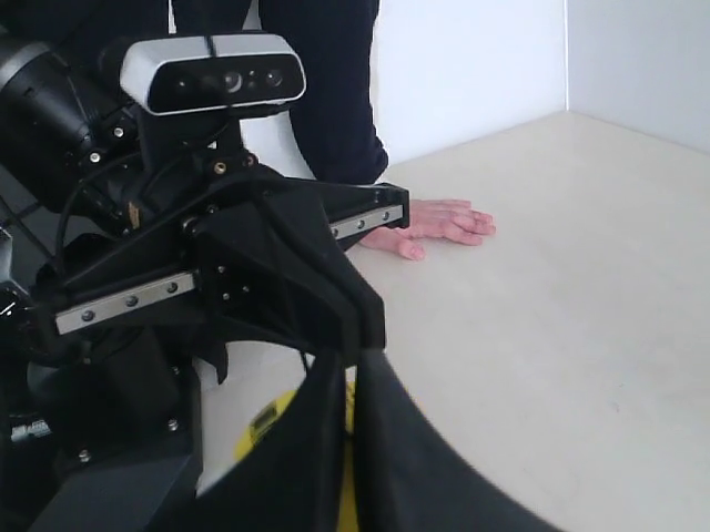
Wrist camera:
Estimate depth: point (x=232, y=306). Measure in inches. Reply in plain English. The z-distance from the camera to point (x=232, y=306) is 9.0 inches.
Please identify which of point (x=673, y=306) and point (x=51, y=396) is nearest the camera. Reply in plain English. Of point (x=673, y=306) and point (x=51, y=396), the shallower in depth is point (x=51, y=396).
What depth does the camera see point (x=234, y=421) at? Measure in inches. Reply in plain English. The camera sees point (x=234, y=421) at a depth of 18.3 inches.
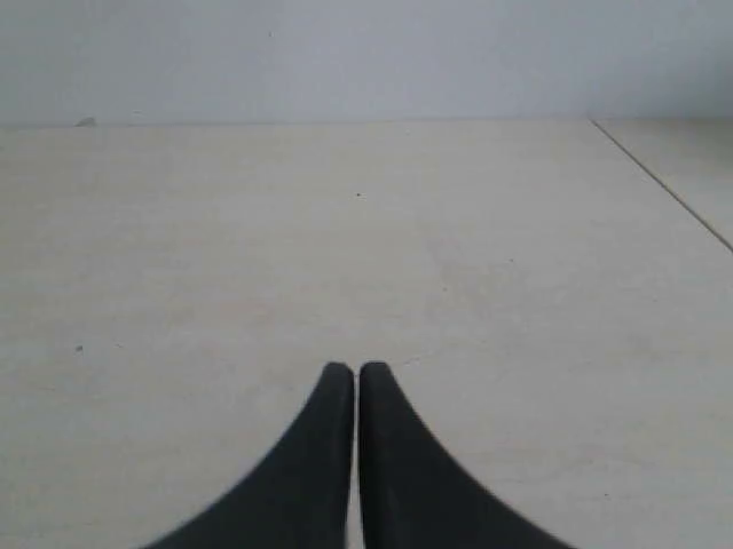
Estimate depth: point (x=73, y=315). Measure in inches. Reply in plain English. The z-distance from the camera to point (x=73, y=315) is 14.3 inches.
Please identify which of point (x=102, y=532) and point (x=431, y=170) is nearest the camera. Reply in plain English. Of point (x=102, y=532) and point (x=431, y=170), the shallower in depth is point (x=102, y=532).
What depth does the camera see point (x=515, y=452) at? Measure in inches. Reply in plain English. The camera sees point (x=515, y=452) at a depth of 11.2 inches.
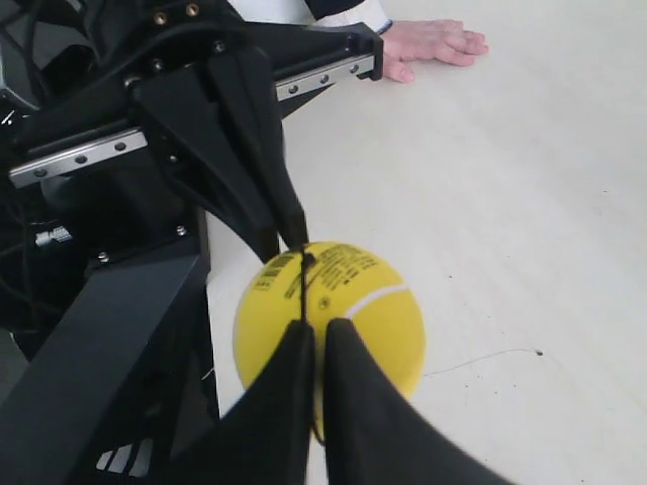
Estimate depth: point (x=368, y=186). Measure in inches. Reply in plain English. The z-distance from the camera to point (x=368, y=186) is 18.3 inches.
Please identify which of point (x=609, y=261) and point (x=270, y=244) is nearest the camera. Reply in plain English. Of point (x=609, y=261) and point (x=270, y=244), the shallower in depth is point (x=270, y=244).
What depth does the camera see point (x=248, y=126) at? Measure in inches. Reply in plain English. The camera sees point (x=248, y=126) at a depth of 6.9 inches.
